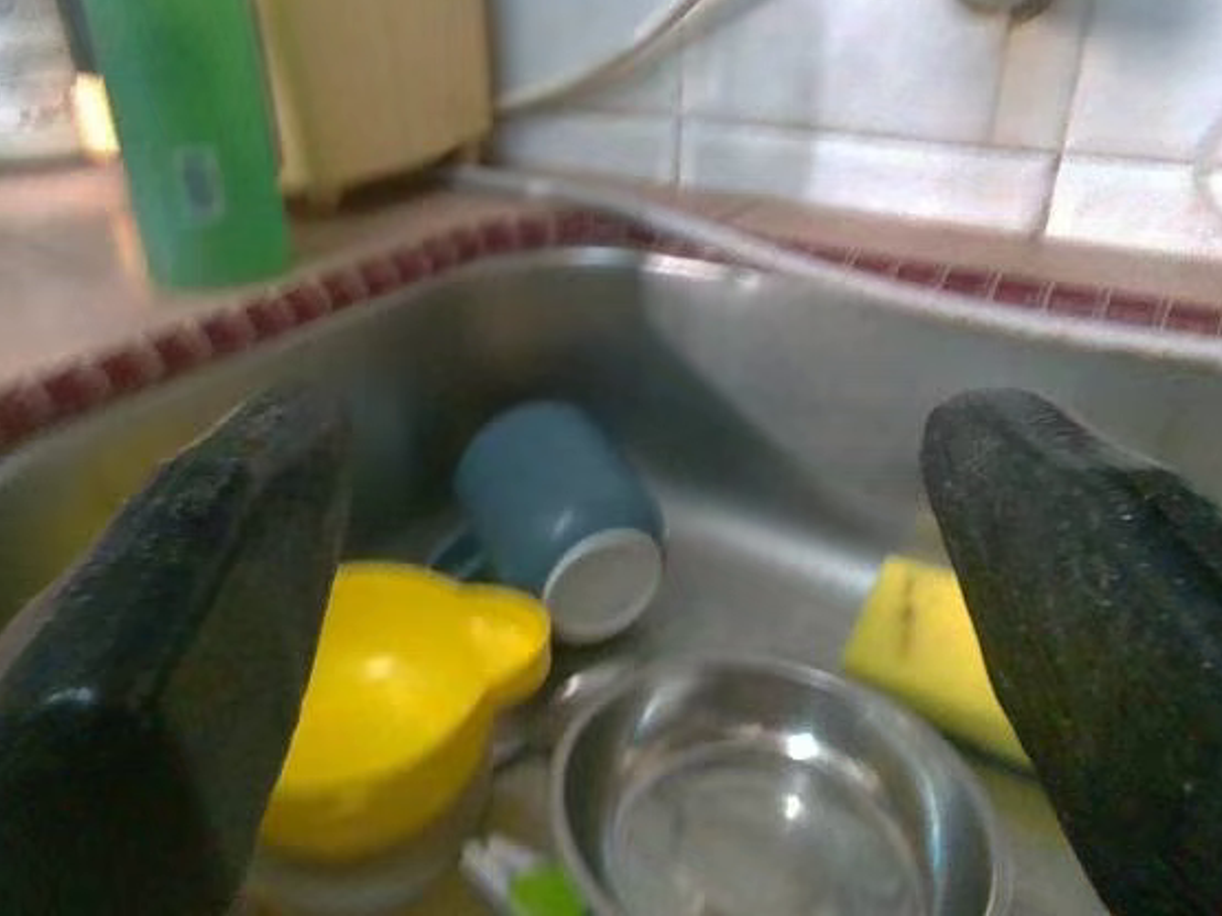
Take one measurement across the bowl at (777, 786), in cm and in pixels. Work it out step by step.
Real span: about 14.6 cm
Opposite edges: (551, 786), (978, 786)
Apparent span = 978 - 551 = 427 px
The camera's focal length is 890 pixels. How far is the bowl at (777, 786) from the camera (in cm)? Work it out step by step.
Depth = focal length * real span / apparent span = 890 * 14.6 / 427 = 30.4 cm
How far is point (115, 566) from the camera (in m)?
0.063
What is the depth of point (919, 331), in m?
0.362
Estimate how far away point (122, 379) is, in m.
0.309
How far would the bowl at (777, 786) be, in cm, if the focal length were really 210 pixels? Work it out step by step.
Depth = focal length * real span / apparent span = 210 * 14.6 / 427 = 7.2 cm
